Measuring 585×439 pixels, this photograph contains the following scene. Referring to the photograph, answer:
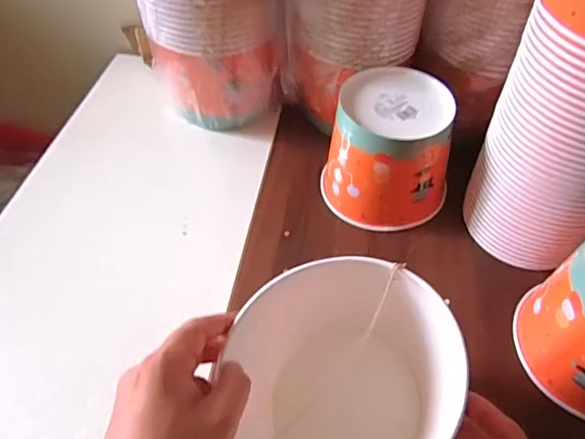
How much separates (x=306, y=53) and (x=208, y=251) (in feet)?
0.919

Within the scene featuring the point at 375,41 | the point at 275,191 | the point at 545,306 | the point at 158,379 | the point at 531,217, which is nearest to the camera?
the point at 158,379

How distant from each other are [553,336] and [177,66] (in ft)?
1.716

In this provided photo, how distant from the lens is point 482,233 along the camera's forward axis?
1.761 feet

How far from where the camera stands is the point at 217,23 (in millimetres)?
539

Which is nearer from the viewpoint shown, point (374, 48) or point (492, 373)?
point (492, 373)

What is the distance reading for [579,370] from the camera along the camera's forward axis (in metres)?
0.391

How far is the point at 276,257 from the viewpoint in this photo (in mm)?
552

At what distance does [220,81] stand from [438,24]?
0.278m

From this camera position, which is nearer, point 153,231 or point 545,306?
point 545,306

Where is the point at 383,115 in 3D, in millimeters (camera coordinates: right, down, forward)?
(103, -116, 507)

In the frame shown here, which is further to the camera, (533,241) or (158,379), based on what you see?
(533,241)

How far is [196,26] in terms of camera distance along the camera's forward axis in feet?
1.780

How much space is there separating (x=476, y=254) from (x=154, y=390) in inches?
15.36

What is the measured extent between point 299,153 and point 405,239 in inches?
7.52

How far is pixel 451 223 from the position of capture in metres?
0.564

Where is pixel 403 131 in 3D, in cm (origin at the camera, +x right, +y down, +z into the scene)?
(11.9, -9.4, 48.0)

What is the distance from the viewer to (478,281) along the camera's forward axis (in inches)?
20.03

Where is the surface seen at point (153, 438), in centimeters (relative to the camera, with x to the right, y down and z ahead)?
(-7.0, 11.4, 27.1)

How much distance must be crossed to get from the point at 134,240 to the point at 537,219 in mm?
487

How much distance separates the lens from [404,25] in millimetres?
522

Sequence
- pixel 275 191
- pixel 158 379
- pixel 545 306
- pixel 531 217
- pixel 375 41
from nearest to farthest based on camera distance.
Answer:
pixel 158 379, pixel 545 306, pixel 531 217, pixel 375 41, pixel 275 191

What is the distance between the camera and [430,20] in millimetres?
544
